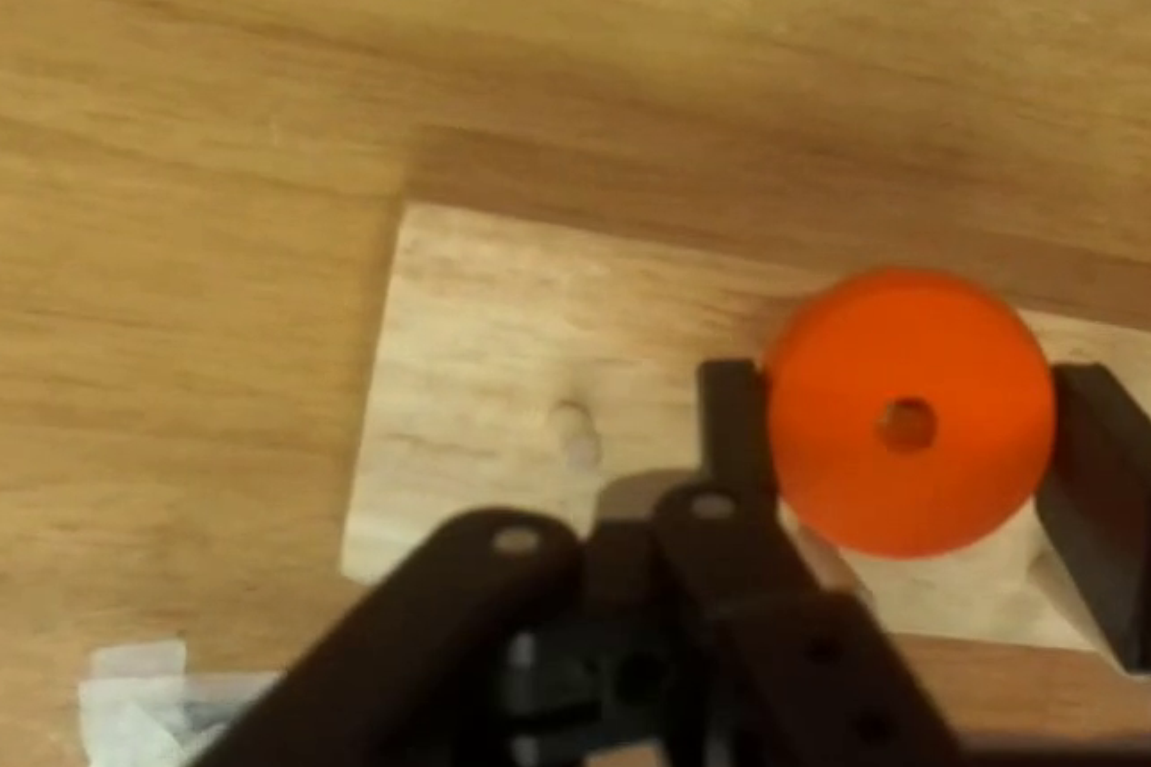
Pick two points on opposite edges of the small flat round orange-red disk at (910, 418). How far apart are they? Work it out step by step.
Real size ≈ 3.5 cm
Edge pixels: (904, 271), (917, 557)
Apparent size = √((917 - 904)² + (557 - 271)²) = 286 px
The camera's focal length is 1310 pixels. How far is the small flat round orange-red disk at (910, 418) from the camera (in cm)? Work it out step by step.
Distance from the camera = focal length · real size / apparent size = 1310 · 3.5 / 286 = 16.0 cm
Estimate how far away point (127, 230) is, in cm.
16.9
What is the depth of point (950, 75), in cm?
18.9
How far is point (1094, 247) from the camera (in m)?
0.202
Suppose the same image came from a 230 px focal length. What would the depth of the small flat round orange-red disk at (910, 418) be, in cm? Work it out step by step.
Distance from the camera = focal length · real size / apparent size = 230 · 3.5 / 286 = 2.8 cm
